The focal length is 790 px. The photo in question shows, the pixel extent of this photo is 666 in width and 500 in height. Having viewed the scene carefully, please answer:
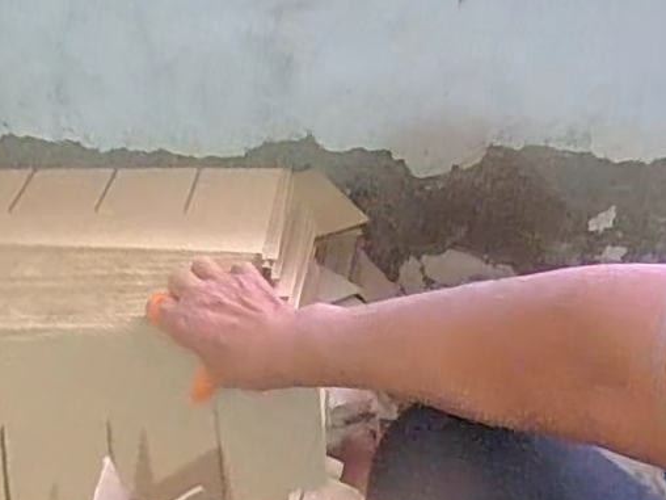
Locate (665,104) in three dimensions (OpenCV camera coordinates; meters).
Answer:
(0.347, -0.152, 0.827)

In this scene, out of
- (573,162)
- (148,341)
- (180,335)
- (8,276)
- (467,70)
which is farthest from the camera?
(573,162)

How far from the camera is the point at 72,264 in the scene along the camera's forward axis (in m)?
0.651

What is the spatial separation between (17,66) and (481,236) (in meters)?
0.575

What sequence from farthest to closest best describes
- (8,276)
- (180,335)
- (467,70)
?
(467,70)
(8,276)
(180,335)

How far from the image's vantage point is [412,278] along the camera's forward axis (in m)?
1.024

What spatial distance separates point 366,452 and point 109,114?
1.549 feet

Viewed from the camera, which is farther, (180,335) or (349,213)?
(349,213)

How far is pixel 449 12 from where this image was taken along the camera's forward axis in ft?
2.475

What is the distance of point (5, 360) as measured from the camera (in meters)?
0.579

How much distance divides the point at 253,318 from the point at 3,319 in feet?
0.745

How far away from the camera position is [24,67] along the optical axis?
872 mm

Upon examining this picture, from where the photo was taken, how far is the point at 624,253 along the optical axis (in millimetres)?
988

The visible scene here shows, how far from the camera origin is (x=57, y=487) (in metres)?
0.583

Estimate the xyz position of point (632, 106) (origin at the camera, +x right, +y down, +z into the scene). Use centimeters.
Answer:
(31.4, -14.9, 83.0)

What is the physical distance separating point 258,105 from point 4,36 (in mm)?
277

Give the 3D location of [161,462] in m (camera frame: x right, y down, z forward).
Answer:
(-0.128, 0.159, 0.582)

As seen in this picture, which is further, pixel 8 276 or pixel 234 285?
pixel 8 276

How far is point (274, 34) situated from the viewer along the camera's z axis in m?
0.826

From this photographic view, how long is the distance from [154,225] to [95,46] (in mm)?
247

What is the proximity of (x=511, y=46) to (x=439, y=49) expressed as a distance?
0.249 ft

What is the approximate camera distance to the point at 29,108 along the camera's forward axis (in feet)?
2.956

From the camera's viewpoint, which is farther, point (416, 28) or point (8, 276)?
point (416, 28)
